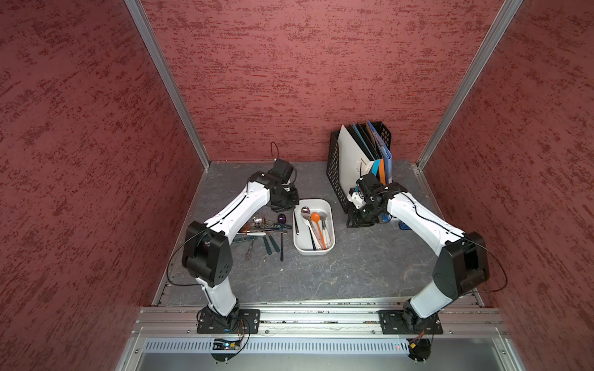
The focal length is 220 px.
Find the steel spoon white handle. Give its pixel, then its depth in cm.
(322, 215), 101.0 cm
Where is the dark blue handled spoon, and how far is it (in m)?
(305, 210), 1.014 m
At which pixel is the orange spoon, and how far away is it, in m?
(315, 216), 0.996 m
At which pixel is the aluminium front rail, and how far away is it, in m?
(159, 321), 0.767 m
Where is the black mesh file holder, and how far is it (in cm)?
(385, 129), 101.7 cm
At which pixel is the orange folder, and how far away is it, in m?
(382, 167), 0.874 m
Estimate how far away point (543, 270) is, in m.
0.630
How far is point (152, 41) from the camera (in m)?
0.781
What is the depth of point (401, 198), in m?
0.586
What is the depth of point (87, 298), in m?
0.582
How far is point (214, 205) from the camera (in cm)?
105.3
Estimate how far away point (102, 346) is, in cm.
62.7
